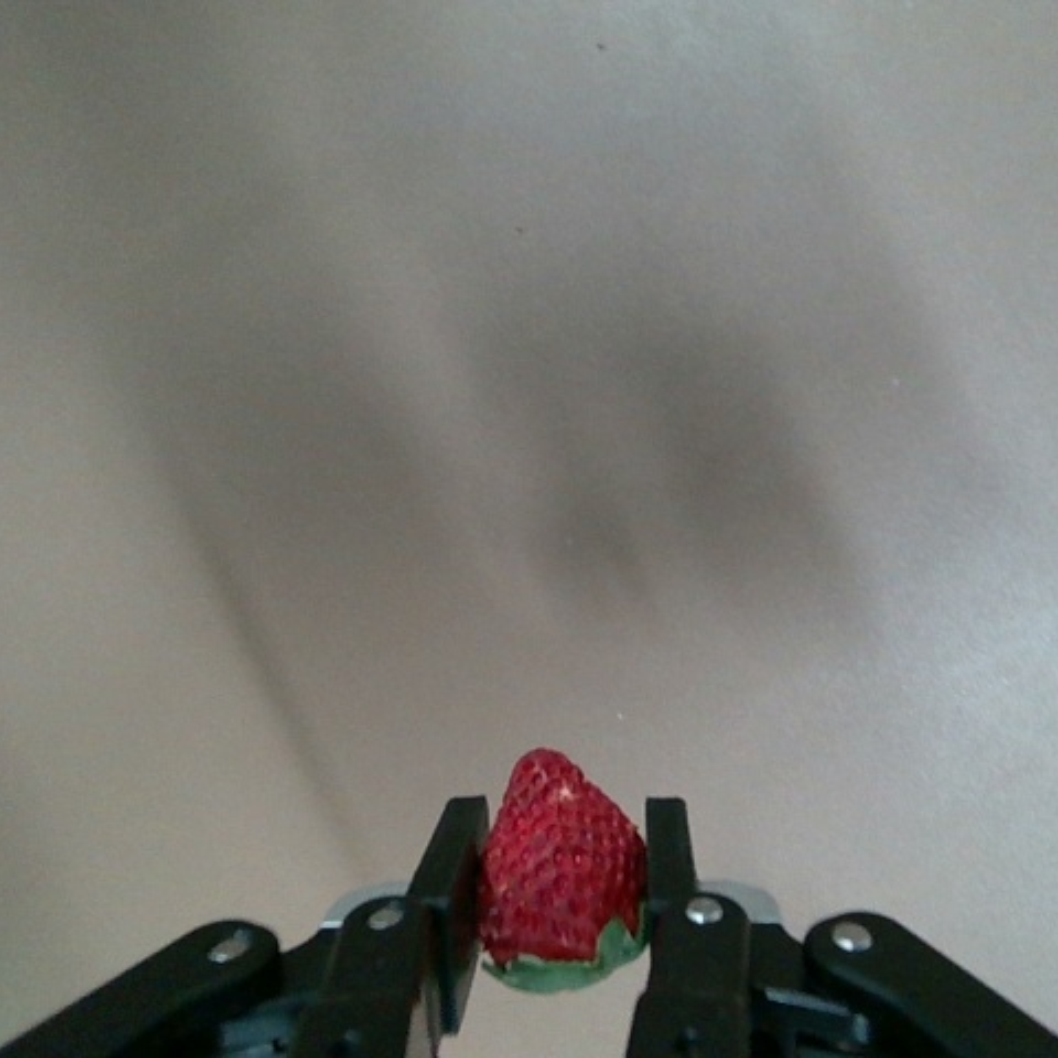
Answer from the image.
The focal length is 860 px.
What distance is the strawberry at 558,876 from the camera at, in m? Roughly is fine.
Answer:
0.13 m
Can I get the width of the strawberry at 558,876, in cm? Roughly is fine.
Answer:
3 cm
